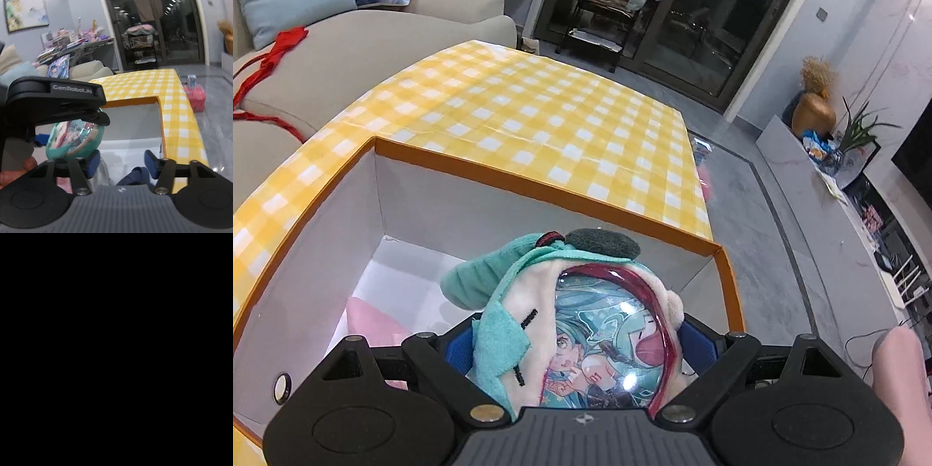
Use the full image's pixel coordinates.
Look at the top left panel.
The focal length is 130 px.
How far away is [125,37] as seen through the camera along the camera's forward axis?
2.199 meters

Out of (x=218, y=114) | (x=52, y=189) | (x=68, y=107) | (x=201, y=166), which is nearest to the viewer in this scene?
(x=52, y=189)

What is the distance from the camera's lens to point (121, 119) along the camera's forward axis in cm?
29.9

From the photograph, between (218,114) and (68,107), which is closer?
(68,107)

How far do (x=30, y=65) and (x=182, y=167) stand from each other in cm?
149.0

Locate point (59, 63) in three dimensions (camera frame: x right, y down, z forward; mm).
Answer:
(-602, -563, 1251)

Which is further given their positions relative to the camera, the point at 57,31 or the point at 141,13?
the point at 141,13

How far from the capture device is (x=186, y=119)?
1.109 feet

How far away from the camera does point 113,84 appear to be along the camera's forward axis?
28.84 inches

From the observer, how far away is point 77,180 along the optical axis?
65 mm

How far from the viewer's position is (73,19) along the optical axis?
207.4 cm

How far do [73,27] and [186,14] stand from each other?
216.2 centimetres

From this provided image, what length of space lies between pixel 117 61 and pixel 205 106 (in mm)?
1881

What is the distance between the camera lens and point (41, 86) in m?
0.086

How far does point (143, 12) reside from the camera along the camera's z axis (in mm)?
1861

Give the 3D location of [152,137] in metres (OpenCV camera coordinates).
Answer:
(0.085, 0.051, 0.311)

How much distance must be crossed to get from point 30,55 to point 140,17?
1.938 metres
